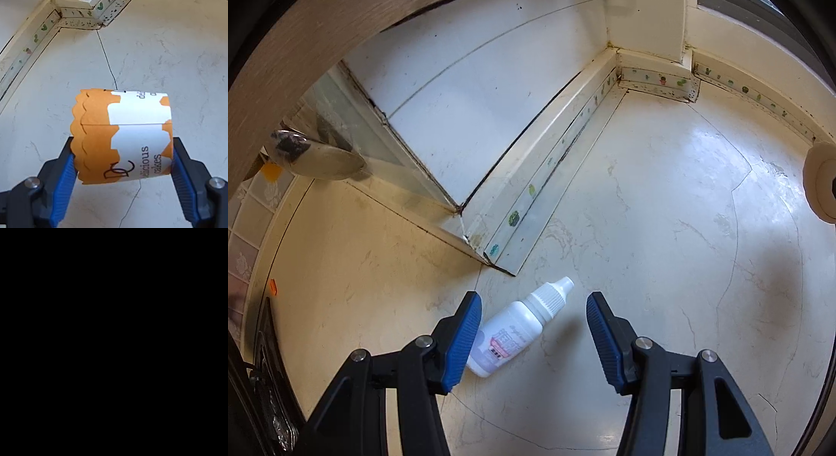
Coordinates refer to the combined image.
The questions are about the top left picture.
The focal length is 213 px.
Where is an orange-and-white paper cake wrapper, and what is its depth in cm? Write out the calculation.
Pixel: (123, 135)
Edges: (72, 136), (173, 136)
Apparent size = 173 - 72 = 101 px
Actual size ≈ 5.0 cm
Depth = focal length × actual size / apparent size = 213 × 5.0 / 101 = 10.5 cm
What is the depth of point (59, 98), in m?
0.24
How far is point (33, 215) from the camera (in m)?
0.06
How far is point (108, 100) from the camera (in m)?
0.11
